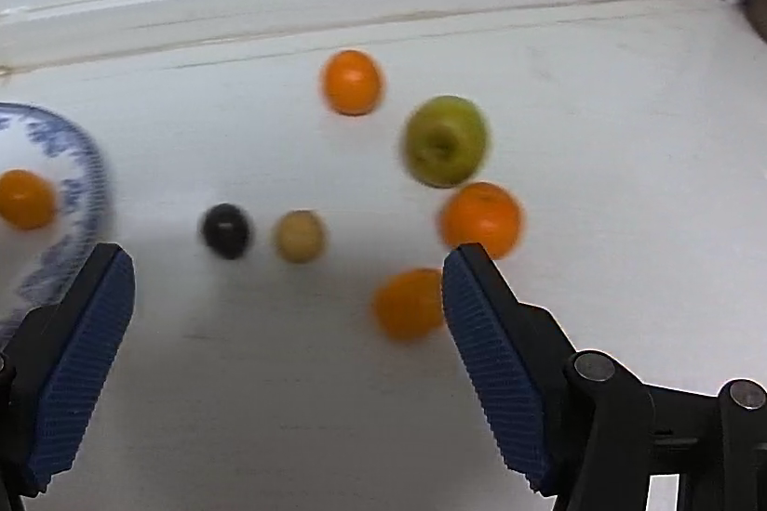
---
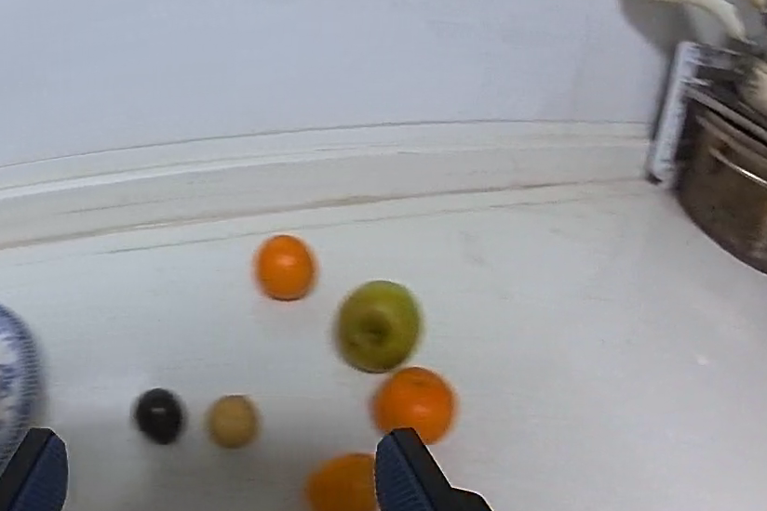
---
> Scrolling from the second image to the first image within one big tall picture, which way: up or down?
down
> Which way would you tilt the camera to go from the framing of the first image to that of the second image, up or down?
up
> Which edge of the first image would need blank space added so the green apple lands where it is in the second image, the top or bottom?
top
